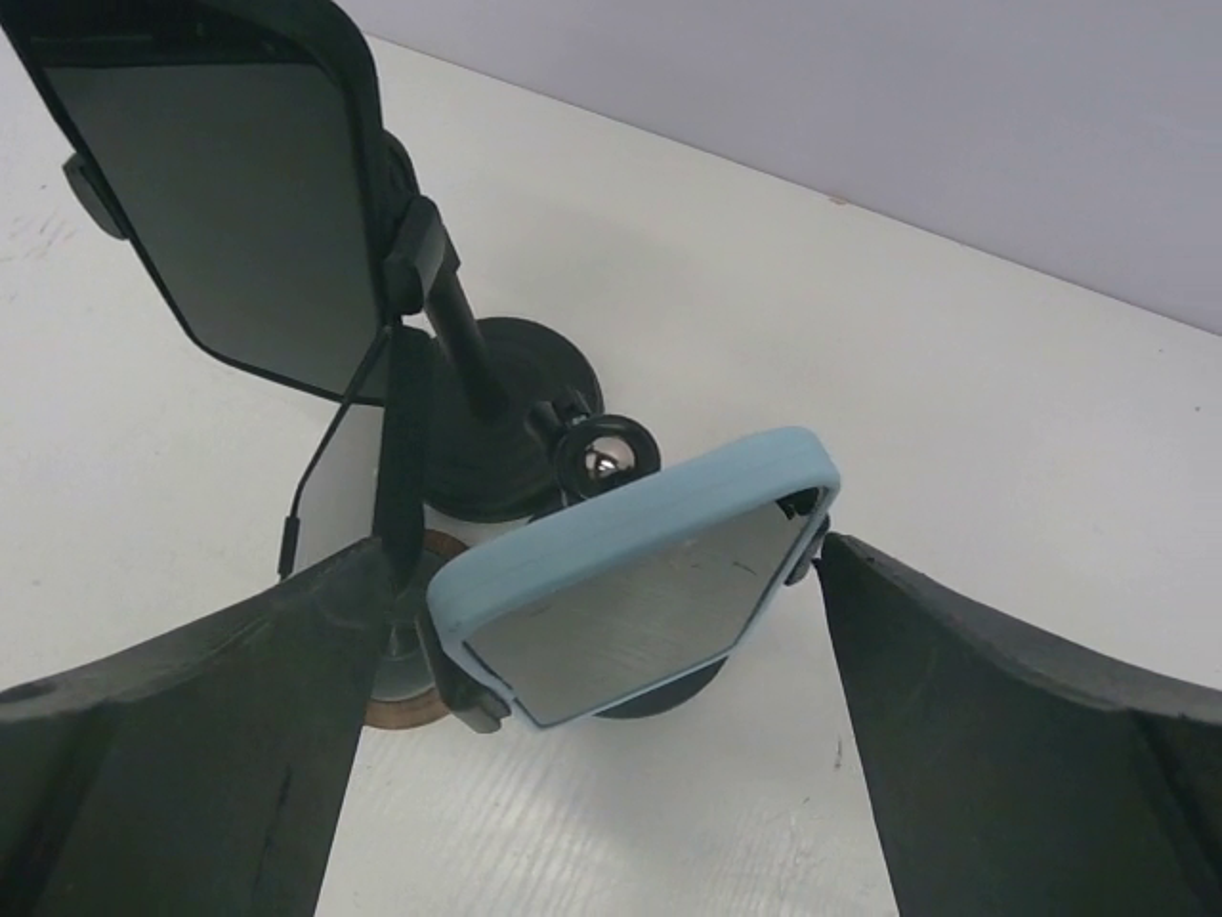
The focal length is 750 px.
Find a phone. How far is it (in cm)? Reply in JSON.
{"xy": [621, 593], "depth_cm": 13.5}
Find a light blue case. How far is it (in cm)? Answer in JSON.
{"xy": [608, 533], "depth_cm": 11.9}
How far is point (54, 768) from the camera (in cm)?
6.1
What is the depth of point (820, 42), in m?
0.365
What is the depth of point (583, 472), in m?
0.193
